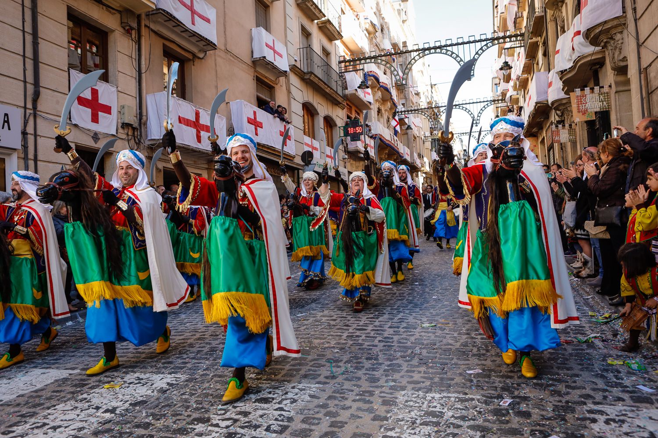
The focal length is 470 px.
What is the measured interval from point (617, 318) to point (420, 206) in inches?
233

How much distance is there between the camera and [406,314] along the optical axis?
5.69m

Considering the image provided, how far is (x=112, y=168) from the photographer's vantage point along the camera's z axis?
1049 cm

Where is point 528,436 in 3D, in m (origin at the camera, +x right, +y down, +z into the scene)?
(1.07, 1.16, 2.49)

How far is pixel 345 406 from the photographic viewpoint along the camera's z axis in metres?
2.99

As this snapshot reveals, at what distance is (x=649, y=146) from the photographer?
15.5 ft

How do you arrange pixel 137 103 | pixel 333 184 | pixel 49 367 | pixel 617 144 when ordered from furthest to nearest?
pixel 333 184, pixel 137 103, pixel 617 144, pixel 49 367

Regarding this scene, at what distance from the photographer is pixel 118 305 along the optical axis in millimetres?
4090

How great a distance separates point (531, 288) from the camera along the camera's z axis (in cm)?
337

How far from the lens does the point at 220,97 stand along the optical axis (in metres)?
4.16

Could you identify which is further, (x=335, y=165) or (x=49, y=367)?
(x=335, y=165)

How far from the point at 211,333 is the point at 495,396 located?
3.17m

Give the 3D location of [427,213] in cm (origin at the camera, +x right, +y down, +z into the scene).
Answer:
(318, -19, 1510)

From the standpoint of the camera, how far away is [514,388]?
10.4 ft

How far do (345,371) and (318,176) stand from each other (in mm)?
5908

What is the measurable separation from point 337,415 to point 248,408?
0.61m

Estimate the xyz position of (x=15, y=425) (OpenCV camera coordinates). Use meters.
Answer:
(-1.99, 1.31, 2.95)

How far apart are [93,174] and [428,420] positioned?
3.65m

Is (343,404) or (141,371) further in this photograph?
(141,371)

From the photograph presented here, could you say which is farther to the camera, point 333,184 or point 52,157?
point 333,184

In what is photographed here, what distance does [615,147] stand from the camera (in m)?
5.55

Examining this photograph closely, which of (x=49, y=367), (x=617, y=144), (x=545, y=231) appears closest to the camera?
(x=545, y=231)

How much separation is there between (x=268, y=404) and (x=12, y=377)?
98.0 inches
